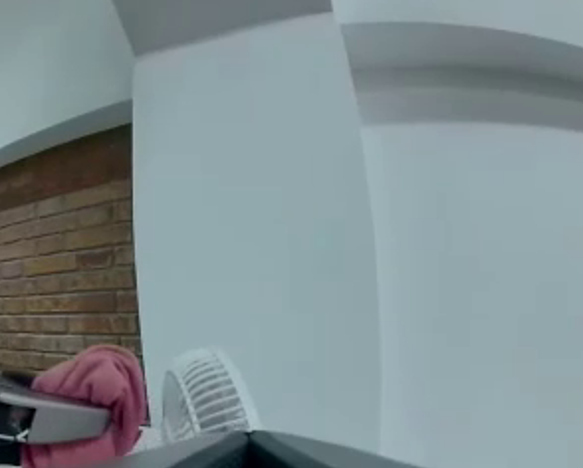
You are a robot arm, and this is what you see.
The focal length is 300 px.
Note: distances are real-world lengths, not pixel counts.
Euclidean the spot at (395, 60)–the spot at (457, 155): 0.257 m
measured depth of the spot at (395, 60): 0.659 m
the spot at (316, 361) z distance from camera: 0.435 m
the spot at (459, 171) → the spot at (316, 361) length: 0.528 m
camera range to the spot at (459, 171): 0.653 m
depth at the spot at (76, 48): 0.607 m
